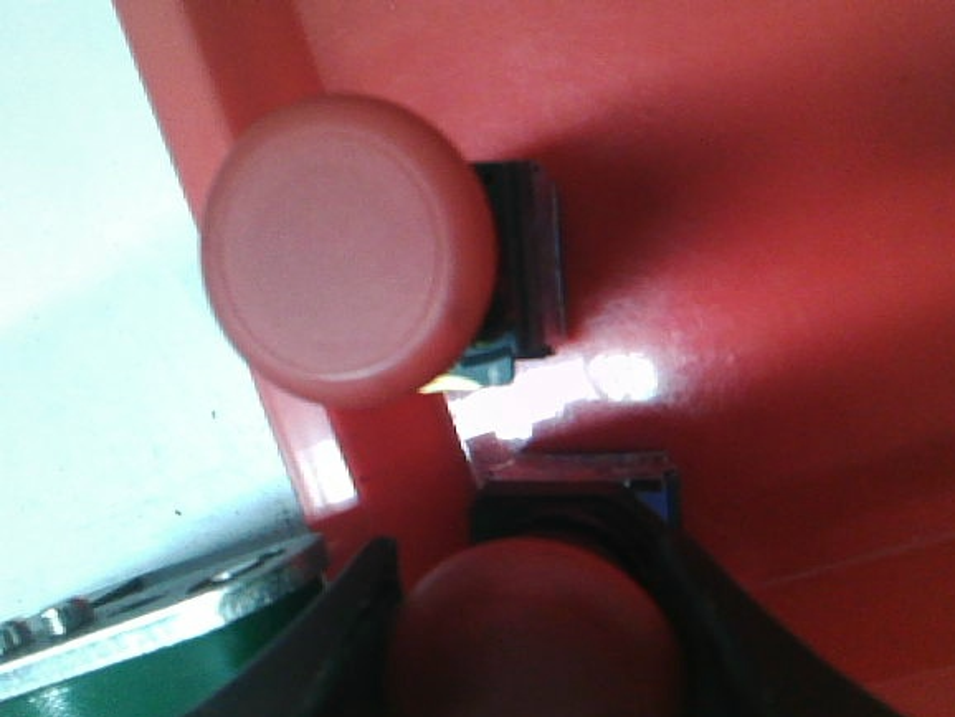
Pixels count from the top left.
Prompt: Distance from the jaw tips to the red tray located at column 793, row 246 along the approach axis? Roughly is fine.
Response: Looks like 59mm.

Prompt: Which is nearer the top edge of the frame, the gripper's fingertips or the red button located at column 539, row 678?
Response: The gripper's fingertips are nearer the top of the frame than the red button located at column 539, row 678.

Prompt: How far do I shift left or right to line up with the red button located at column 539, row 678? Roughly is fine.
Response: It's 1mm left.

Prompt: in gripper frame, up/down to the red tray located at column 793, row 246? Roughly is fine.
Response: Jog 39mm up.

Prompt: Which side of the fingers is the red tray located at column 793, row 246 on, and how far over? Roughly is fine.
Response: About 49mm right.

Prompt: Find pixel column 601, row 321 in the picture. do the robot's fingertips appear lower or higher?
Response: The robot's fingertips are lower in the picture.

